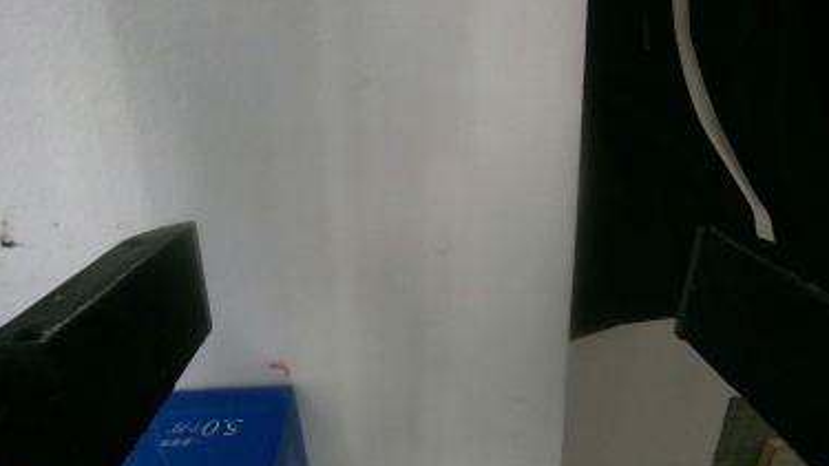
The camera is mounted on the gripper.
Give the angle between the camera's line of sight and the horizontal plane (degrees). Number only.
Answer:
69
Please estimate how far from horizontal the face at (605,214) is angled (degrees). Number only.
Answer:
6
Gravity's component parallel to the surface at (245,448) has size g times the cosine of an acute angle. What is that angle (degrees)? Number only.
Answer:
0
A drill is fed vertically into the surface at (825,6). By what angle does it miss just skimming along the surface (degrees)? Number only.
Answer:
55
